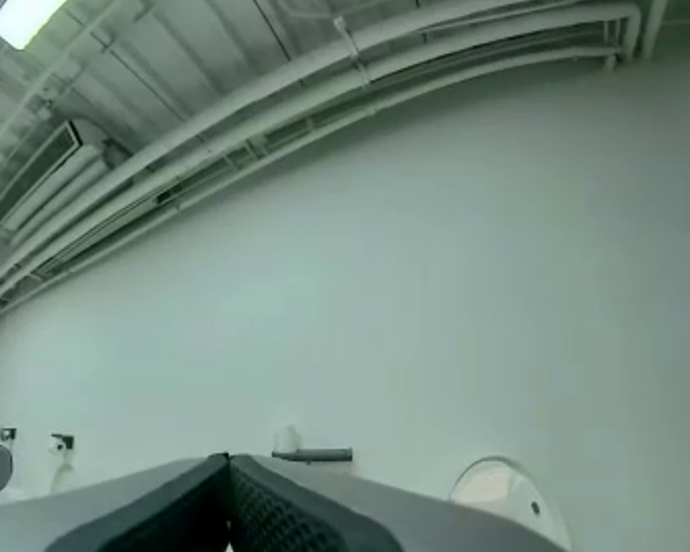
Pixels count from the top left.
The distance from the camera to the surface at (x=126, y=318) comes out to 1.8 meters.
Comparing the surface at (x=229, y=328) with the surface at (x=285, y=182), the nearer to the camera is the surface at (x=229, y=328).
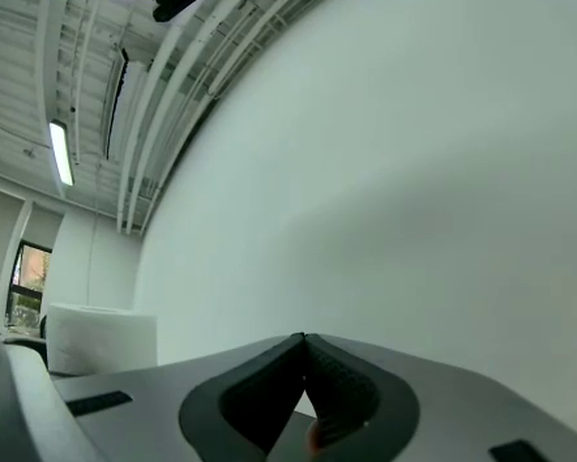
The distance from the camera to the surface at (x=178, y=169) comes out to 1.8 meters.
Comparing the surface at (x=161, y=209) with the surface at (x=188, y=103), the nearer to the camera is the surface at (x=188, y=103).
